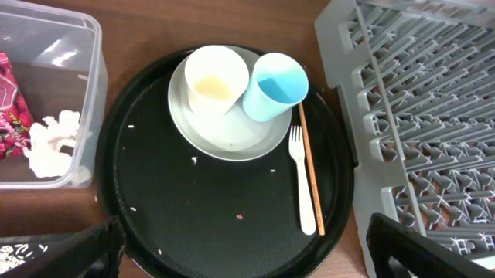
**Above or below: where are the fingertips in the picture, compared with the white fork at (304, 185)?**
below

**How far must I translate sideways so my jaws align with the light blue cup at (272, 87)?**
right: 37 mm

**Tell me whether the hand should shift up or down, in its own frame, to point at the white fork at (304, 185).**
down

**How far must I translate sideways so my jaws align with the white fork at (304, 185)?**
right: 85 mm

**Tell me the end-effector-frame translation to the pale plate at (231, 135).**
left: 24 mm, down: 86 mm, forward: 266 mm

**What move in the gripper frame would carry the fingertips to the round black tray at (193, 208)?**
left: 70 mm, down: 153 mm, forward: 183 mm

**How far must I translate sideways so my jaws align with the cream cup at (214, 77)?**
left: 46 mm

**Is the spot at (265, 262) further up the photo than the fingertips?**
no

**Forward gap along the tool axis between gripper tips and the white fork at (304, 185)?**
roughly 236 mm

